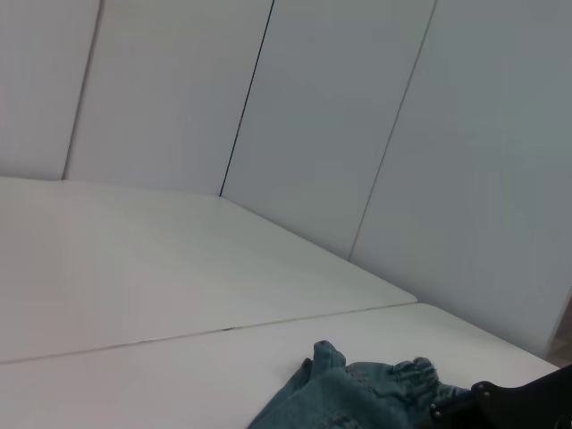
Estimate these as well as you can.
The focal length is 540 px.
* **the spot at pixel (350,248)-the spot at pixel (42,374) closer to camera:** The spot at pixel (42,374).
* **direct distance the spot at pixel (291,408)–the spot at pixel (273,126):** 87 cm.
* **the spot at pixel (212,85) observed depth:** 120 cm.
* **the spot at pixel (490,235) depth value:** 94 cm.
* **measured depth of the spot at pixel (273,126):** 125 cm.
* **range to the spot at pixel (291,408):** 46 cm.
